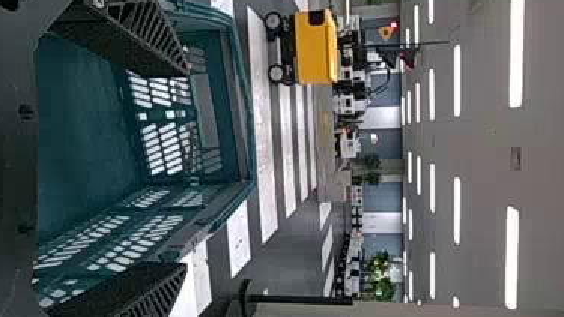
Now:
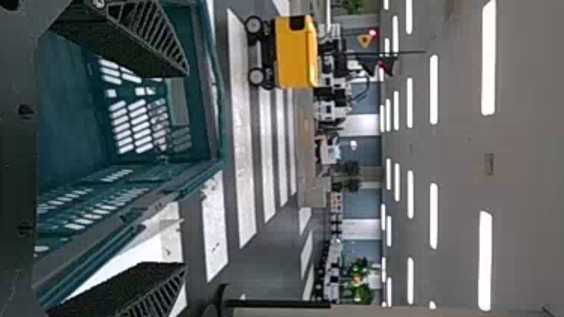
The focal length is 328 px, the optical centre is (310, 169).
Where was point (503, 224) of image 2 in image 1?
[530, 220]
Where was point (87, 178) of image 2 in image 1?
[123, 202]
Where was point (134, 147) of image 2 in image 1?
[165, 169]
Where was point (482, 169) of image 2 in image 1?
[508, 163]
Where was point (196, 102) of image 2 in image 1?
[226, 125]
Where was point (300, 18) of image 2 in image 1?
[319, 13]
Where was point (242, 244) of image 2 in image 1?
[265, 239]
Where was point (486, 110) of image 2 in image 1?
[513, 103]
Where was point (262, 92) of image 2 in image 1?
[282, 88]
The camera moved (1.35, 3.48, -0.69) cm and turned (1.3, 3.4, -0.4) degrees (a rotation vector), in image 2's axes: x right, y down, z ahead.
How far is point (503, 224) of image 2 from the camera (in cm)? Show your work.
Match in image 1: (530, 220)
Lens distortion: small
With the camera's turn undone = (530, 220) rotated by (-1.3, -3.4, 0.4) degrees = (503, 227)
Shift in y = 227 - 224 = 3 px, too small to triangulate
Estimated depth ≈ 346.6 cm
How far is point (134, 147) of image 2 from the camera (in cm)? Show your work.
Match in image 1: (165, 169)
Lens distortion: small
With the camera's turn undone = (165, 169) rotated by (-1.3, -3.4, 0.4) degrees = (141, 175)
Shift in y = 175 - 147 = 28 px
Pixels from centre = 175 - 169 = 6 px
Depth = (focal length × move down - pixels from centre × move ahead) / shift = (328 × 3.48 - 6 × (-0.69)) / 28 = (1141.44 - (-4.14)) / 28 = 1145.58 / 28 = 40.9 cm
